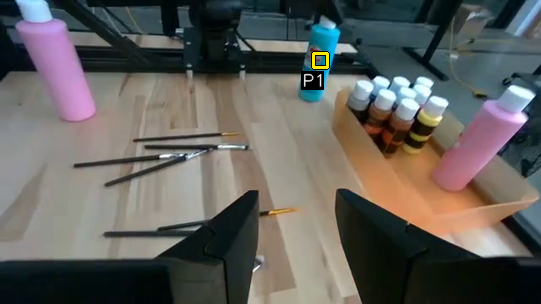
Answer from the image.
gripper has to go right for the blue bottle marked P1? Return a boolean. True
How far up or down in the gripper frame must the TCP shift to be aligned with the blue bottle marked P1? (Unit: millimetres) up by 37
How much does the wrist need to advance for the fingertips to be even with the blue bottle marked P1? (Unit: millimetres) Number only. 421
